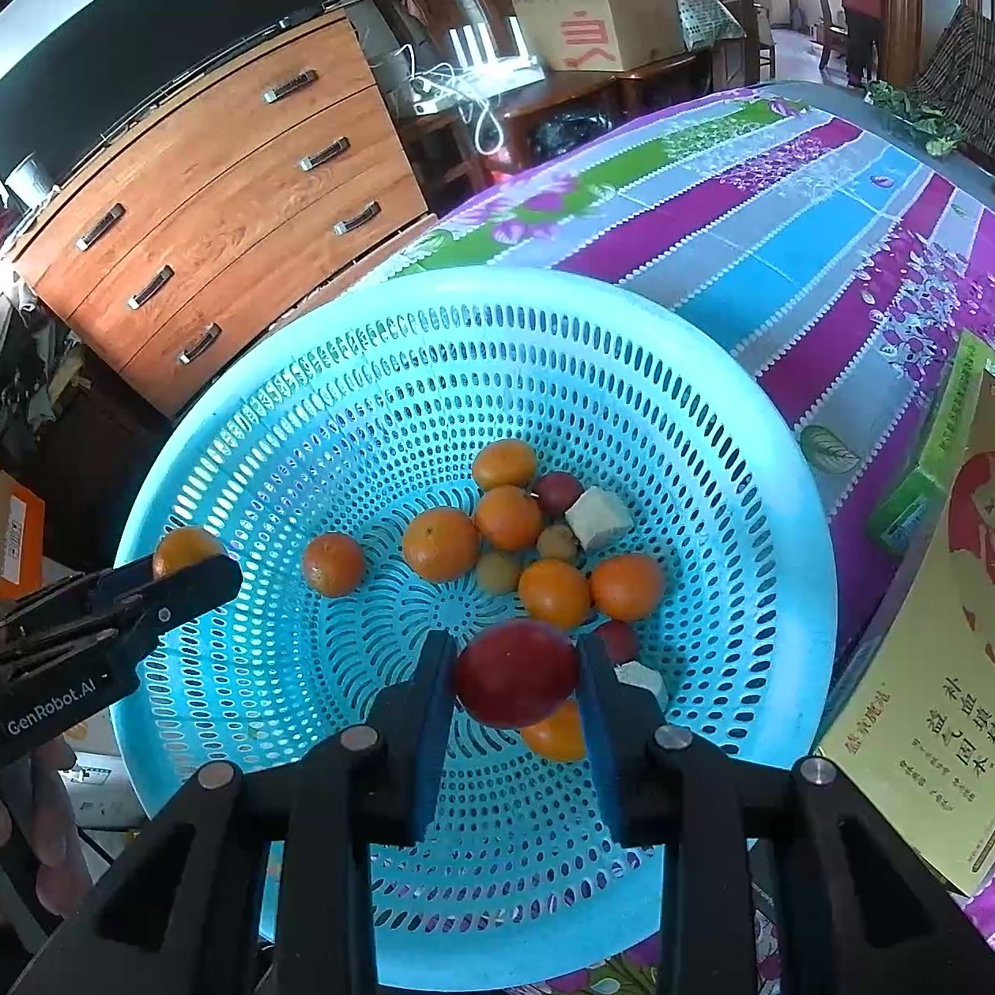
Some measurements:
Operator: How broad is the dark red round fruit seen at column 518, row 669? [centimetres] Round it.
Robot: Close to 3 cm.
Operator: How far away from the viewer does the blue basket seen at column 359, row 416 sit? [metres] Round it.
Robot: I'd estimate 0.31 m.
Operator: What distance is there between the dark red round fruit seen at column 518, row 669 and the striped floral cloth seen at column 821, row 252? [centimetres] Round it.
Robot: Around 49 cm.
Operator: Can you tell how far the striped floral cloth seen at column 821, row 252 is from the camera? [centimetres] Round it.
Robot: Maybe 36 cm.
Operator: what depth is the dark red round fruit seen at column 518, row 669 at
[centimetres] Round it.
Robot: Somewhere near 11 cm.
